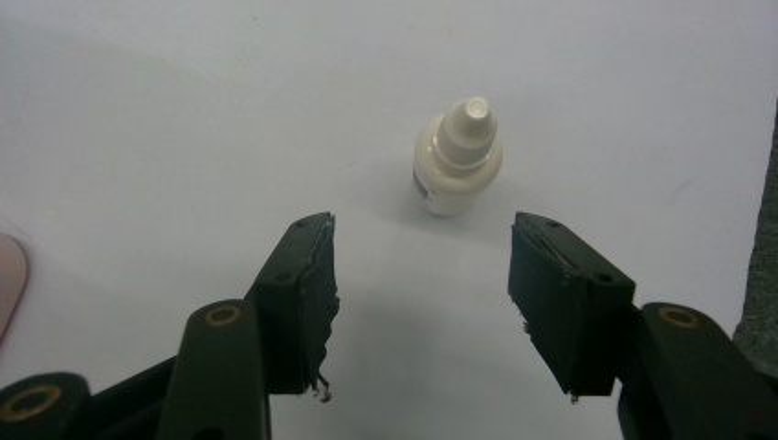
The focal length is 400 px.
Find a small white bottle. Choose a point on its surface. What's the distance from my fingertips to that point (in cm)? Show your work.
Where the fingertips would meet: pixel (419, 242), depth ~ 11.2 cm
Small white bottle: pixel (457, 158), depth ~ 12.3 cm
Ahead = object depth - fingertip depth = 12.3 - 11.2 = 1.1 cm
Right of the fingertips ~ 1.2 cm
Down from the fingertips ~ -2.5 cm
Total distance = sqrt(ahead**2 + right**2 + down**2) = sqrt(1.1**2 + 1.2**2 + (-2.5)**2) = 3.0 cm
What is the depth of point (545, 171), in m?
0.188
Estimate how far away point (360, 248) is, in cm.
18.6
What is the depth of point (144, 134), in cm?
19.9
